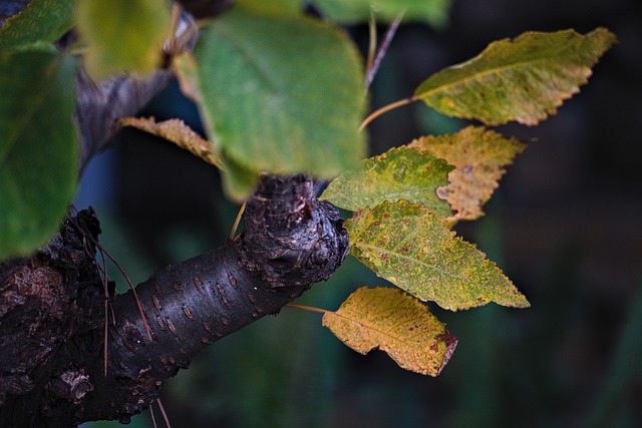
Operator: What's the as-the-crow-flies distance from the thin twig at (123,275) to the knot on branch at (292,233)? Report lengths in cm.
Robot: About 7.3 centimetres, straight-line.
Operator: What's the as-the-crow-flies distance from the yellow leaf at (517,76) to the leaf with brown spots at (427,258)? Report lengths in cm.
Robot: About 5.9 centimetres, straight-line.
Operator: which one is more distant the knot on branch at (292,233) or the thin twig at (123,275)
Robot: Probably the thin twig.
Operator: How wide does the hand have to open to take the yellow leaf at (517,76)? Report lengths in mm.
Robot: Somewhere near 25 millimetres.
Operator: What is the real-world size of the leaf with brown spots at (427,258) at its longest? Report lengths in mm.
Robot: I'd guess 52 millimetres.
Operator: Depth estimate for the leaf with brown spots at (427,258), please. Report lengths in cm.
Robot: Its depth is about 27.0 centimetres.
